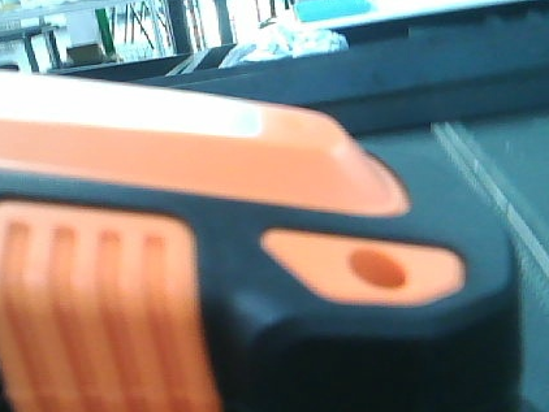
Q1. What's the depth to point (171, 154) (m)?
A1. 0.073 meters

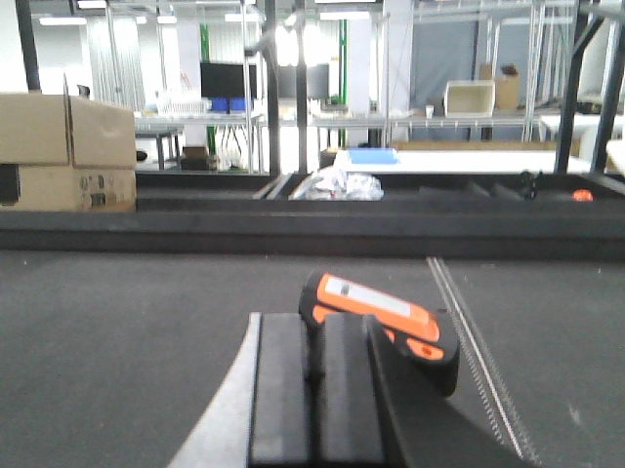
Q2. What's the depth to point (550, 452) (m)?
A2. 0.421 meters

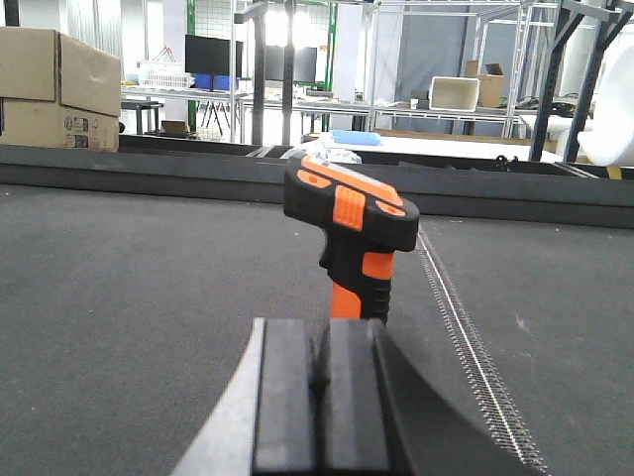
Q3. What's the depth to point (101, 206) (m)?
A3. 0.863 meters

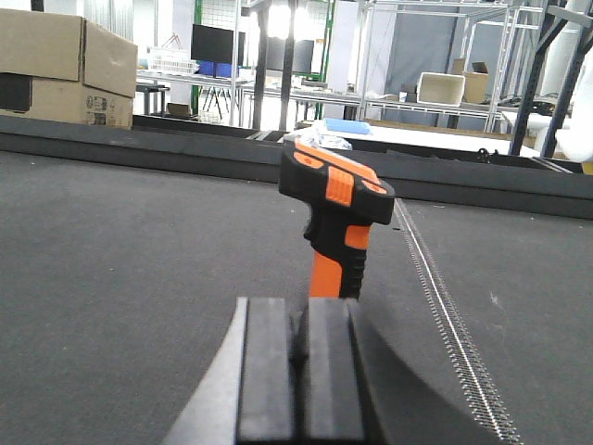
Q4. What's the depth to point (482, 207) (m)?
A4. 0.942 meters

